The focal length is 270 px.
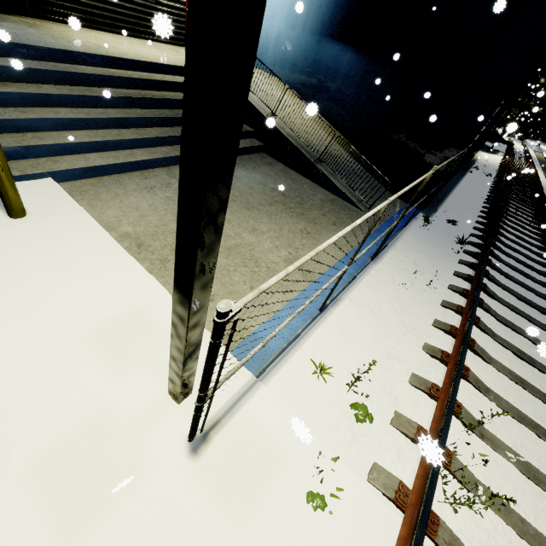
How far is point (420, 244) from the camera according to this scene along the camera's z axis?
7383 mm

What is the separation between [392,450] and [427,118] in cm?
976

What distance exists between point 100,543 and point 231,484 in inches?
39.5

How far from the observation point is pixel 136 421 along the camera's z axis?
2.59m

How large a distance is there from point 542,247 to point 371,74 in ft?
27.3

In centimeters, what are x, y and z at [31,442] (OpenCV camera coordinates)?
(-201, 141, 228)

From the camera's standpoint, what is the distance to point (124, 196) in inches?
206

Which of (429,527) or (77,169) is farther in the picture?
(77,169)

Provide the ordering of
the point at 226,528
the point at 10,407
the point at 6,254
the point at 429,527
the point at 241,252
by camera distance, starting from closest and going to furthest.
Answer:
1. the point at 226,528
2. the point at 10,407
3. the point at 429,527
4. the point at 6,254
5. the point at 241,252

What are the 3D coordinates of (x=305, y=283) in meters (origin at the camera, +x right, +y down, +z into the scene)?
(0.59, 0.19, 4.89)

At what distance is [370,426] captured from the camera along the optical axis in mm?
3295

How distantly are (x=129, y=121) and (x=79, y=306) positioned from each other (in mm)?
4977

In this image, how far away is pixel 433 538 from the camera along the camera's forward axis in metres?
2.57

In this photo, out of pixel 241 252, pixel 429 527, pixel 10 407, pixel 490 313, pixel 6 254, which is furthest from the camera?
pixel 490 313

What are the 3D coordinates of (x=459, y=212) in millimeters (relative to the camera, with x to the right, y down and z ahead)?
(6983, -2253, 10227)

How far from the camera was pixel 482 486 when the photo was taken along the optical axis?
10.2 ft

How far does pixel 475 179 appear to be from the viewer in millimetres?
15203

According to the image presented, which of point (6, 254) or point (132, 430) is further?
point (6, 254)

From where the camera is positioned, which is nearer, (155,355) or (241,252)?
(155,355)

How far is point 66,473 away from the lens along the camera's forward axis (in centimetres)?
220

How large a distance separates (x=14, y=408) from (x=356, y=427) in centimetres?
345

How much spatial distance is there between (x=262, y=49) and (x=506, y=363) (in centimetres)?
1332

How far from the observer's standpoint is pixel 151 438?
253 cm
